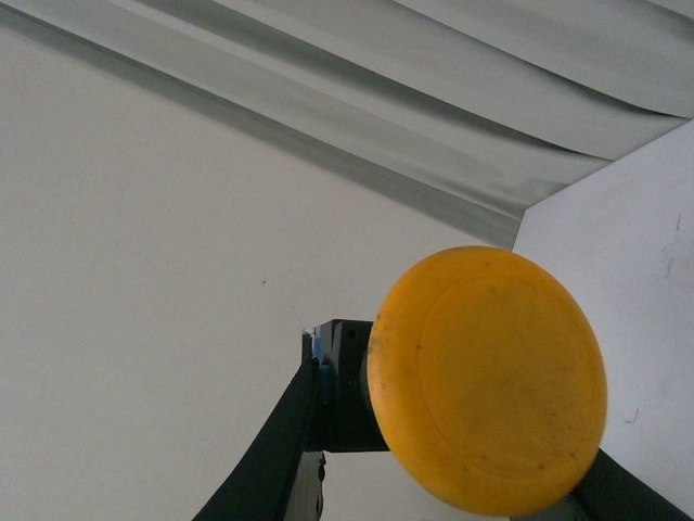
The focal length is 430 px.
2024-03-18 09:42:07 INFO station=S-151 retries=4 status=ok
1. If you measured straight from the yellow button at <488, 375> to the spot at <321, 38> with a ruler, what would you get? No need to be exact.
56 cm
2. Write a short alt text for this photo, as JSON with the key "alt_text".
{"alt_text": "A round yellow-orange object in front of black gripper parts, with pale walls and draped grey material behind"}
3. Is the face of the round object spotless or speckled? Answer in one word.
Speckled
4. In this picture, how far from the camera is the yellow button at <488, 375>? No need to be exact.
6 cm
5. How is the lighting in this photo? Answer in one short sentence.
The lighting is soft and a little dim, with no harsh glare.
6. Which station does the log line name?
S-151
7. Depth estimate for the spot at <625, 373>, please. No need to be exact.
45 cm
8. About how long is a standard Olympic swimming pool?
50 metres
